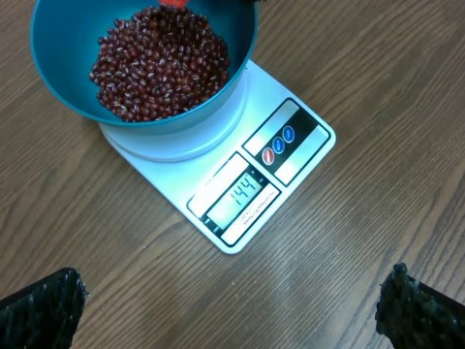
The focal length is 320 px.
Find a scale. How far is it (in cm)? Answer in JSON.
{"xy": [228, 168], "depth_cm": 28.2}
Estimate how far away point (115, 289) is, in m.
0.28
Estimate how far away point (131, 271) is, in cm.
28.3
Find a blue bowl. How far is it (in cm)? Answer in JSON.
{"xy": [71, 22], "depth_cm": 25.7}
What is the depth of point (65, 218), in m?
0.30
